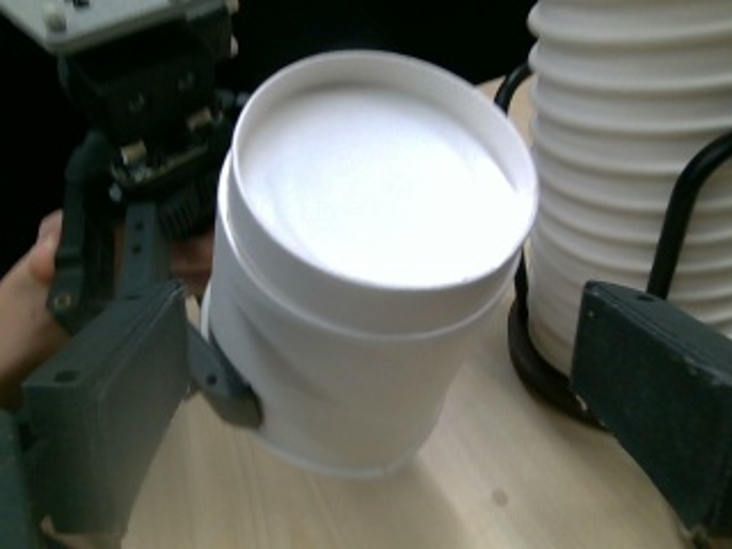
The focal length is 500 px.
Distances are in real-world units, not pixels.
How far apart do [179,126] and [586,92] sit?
138 millimetres

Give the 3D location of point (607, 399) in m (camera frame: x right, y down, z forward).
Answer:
(0.043, 0.022, 0.090)

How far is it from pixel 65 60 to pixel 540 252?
7.27 inches

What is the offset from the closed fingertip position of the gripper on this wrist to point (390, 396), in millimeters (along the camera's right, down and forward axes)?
(4, 21, 7)

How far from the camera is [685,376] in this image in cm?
7.2

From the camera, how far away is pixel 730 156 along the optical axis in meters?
0.136

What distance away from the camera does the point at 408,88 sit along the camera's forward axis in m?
0.119

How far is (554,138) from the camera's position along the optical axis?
0.571 feet

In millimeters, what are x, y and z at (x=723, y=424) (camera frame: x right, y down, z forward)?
(45, 19, 66)

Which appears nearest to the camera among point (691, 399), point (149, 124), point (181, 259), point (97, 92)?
point (691, 399)

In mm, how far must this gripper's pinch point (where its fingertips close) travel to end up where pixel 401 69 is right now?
57

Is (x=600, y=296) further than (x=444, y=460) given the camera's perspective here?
No

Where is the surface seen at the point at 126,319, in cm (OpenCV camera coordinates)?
(-3.9, 0.7, 7.9)

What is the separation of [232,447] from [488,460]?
0.117 metres

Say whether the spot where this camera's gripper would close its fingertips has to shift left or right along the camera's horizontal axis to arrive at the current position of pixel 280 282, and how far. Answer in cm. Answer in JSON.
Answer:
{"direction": "left", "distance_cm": 1.9}

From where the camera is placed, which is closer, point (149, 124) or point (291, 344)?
point (291, 344)

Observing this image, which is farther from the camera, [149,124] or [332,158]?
[149,124]

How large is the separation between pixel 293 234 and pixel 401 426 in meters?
0.067

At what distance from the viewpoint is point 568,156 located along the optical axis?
0.168 metres

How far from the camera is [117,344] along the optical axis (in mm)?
71

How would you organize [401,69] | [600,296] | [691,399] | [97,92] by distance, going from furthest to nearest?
[97,92] > [401,69] > [600,296] > [691,399]

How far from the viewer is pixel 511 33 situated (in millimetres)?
620

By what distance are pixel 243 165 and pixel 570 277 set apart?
13.9cm

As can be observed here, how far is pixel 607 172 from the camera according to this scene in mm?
158

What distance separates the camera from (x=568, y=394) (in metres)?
0.216

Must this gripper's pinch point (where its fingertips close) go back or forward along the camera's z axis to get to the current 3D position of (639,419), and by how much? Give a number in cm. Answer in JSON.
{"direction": "back", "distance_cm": 3.1}
